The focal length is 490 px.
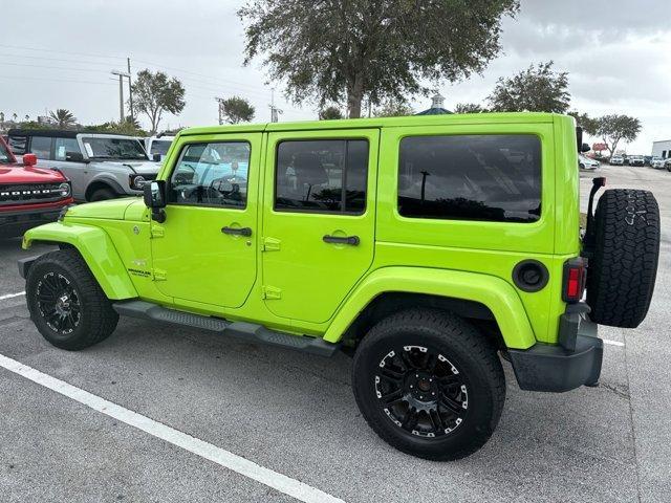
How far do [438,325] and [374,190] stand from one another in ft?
2.71

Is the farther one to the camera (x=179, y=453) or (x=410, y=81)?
(x=410, y=81)

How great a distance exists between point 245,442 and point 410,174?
5.95 ft

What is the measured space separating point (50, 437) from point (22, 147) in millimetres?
9484

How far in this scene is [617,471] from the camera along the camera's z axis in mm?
2639

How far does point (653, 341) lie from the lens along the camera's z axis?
4516 mm

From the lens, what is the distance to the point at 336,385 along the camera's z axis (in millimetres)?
3559

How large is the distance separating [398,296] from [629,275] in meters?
1.20

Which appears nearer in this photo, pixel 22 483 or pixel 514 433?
pixel 22 483

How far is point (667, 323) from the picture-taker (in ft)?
16.4

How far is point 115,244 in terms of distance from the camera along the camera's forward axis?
378 centimetres

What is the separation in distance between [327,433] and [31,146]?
9.57m

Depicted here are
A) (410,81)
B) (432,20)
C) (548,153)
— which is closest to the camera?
(548,153)

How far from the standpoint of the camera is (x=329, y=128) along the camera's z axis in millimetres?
2908

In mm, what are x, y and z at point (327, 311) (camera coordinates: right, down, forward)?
(-48, 367, 2955)

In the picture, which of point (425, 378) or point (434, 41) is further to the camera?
point (434, 41)

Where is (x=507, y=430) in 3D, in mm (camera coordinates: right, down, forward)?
(1074, 1113, 3021)

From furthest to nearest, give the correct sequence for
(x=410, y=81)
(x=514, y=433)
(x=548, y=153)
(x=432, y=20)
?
1. (x=410, y=81)
2. (x=432, y=20)
3. (x=514, y=433)
4. (x=548, y=153)

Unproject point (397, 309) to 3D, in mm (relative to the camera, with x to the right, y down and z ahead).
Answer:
(371, 346, 2883)

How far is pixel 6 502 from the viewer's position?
233 centimetres

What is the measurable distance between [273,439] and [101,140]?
8707 mm

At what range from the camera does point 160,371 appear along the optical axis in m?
3.71

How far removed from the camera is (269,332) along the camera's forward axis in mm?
3205
